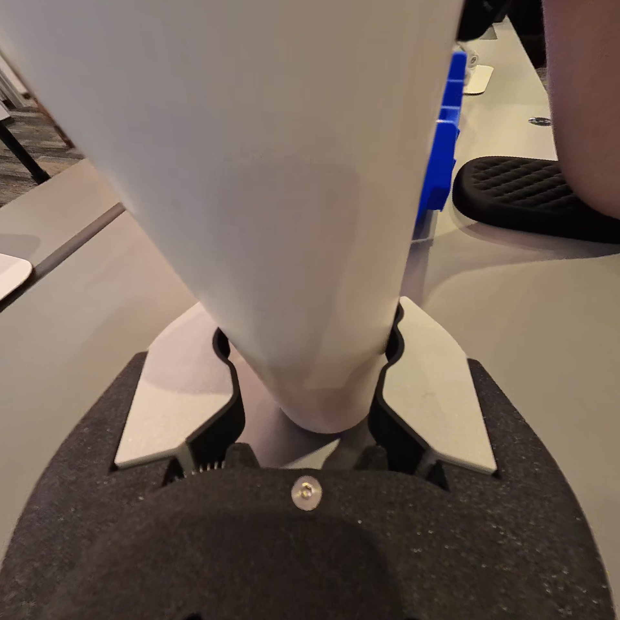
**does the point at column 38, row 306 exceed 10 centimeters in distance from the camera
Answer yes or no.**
Yes

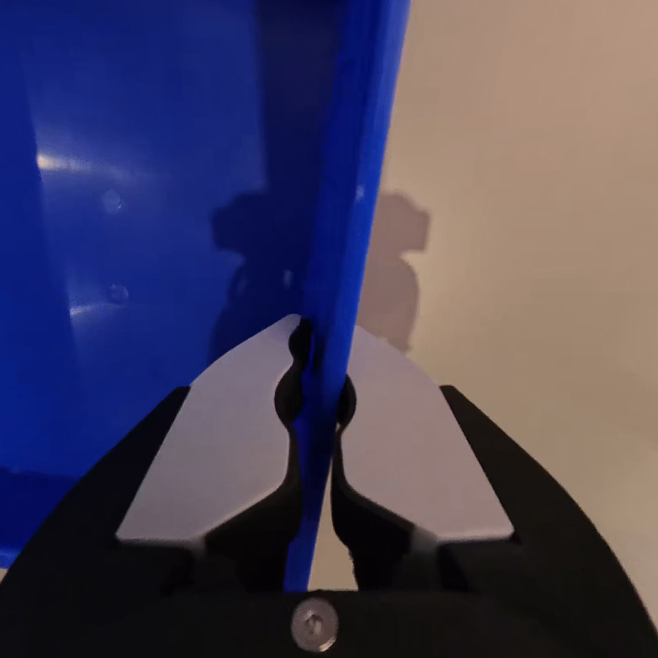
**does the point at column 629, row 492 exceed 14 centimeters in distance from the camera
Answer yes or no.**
Yes

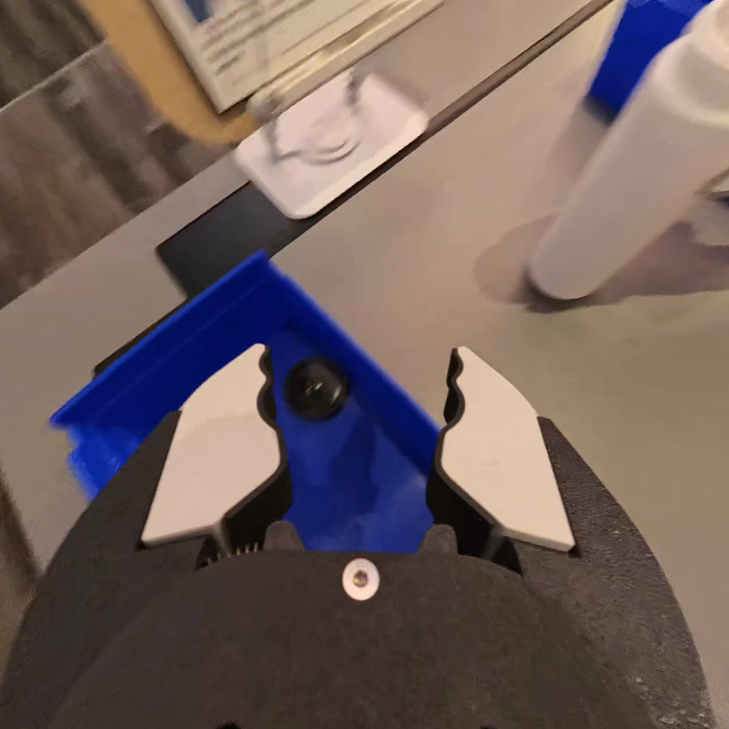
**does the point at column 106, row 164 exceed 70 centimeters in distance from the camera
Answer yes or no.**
Yes

